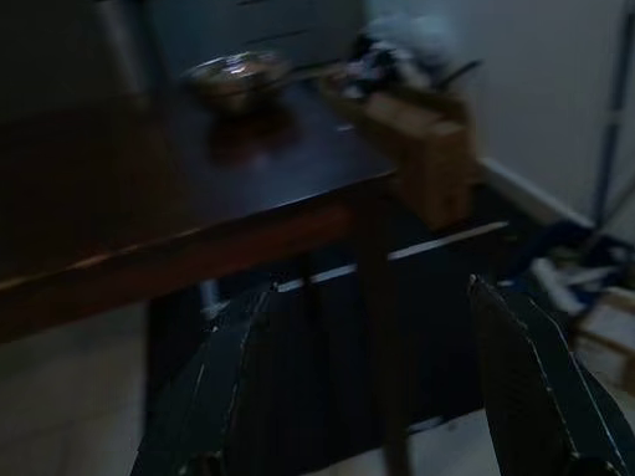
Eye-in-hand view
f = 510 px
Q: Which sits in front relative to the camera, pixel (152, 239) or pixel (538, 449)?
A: pixel (538, 449)
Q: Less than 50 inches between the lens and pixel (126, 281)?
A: yes
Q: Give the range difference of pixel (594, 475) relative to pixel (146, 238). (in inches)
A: -18.1
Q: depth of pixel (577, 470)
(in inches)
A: 2.6
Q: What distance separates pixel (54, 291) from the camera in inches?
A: 20.0
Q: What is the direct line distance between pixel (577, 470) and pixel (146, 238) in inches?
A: 19.9
